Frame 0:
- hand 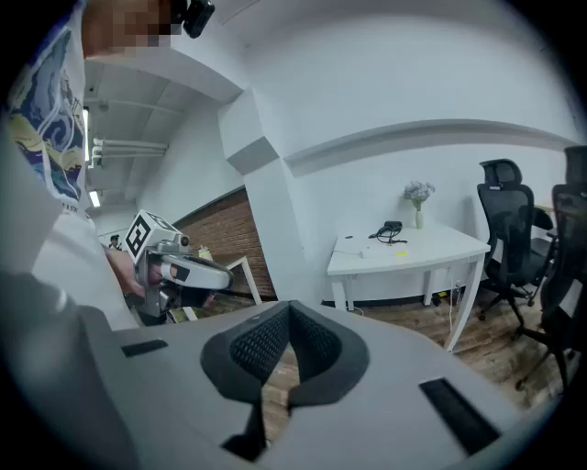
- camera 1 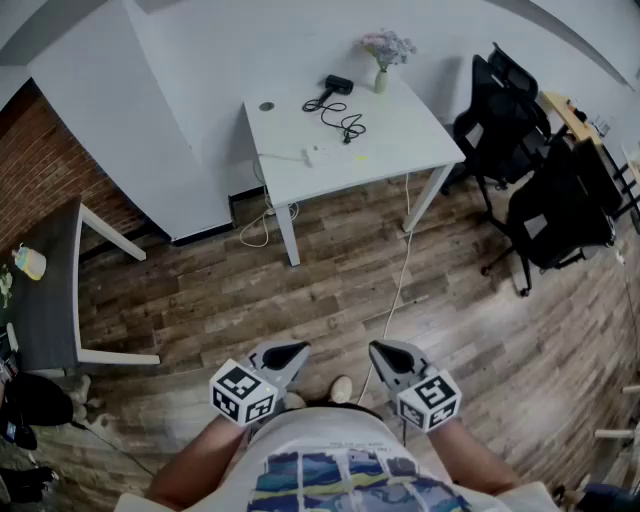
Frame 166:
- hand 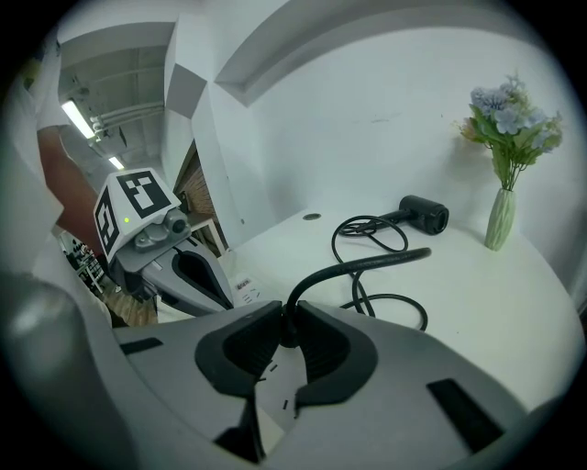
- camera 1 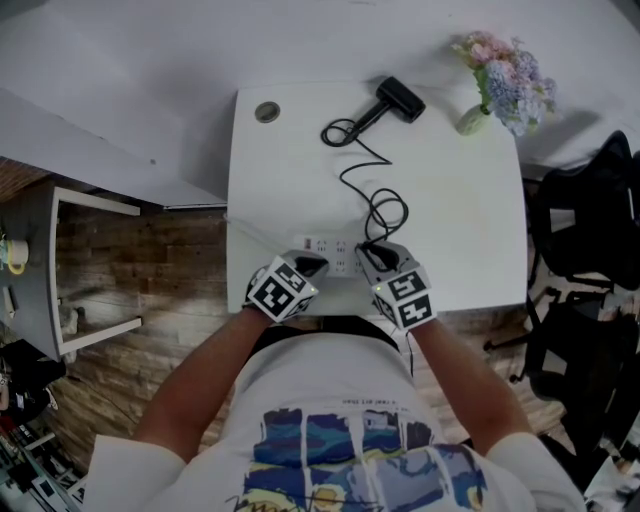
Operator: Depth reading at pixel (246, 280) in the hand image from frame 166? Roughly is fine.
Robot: 22 cm or so.
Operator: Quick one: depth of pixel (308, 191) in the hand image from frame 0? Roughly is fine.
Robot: Estimated at 122 cm.
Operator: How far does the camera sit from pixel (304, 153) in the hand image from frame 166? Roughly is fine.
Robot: The camera is 53 cm from pixel (304, 153) in the hand image from frame 166.
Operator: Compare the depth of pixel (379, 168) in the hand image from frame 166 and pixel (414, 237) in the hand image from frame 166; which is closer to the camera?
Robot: It's pixel (414, 237) in the hand image from frame 166.
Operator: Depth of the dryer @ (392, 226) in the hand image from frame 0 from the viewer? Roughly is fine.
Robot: The camera is 91 cm from the dryer @ (392, 226) in the hand image from frame 0.
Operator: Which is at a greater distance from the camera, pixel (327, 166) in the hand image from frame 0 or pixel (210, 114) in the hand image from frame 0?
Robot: Farther: pixel (210, 114) in the hand image from frame 0
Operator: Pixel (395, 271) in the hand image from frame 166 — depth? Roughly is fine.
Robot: Its depth is about 20 cm.
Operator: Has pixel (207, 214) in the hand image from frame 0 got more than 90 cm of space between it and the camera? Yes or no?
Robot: Yes.
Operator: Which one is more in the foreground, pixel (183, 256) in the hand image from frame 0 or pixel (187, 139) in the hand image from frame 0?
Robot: The closer one is pixel (183, 256) in the hand image from frame 0.
